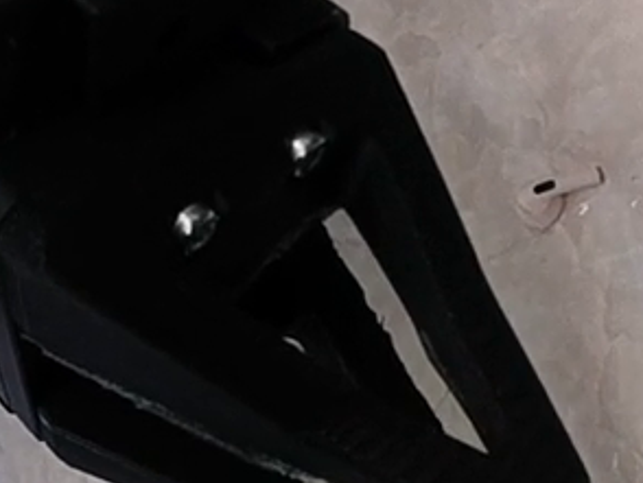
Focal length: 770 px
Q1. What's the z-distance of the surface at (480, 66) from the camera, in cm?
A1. 28.9 centimetres

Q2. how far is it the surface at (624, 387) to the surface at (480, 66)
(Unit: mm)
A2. 131 millimetres

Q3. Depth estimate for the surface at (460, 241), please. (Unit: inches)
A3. 4.4 inches

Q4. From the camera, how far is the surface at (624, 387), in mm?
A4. 248 millimetres

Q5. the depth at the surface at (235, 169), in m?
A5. 0.101 metres

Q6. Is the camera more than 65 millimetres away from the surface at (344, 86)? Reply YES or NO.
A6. YES

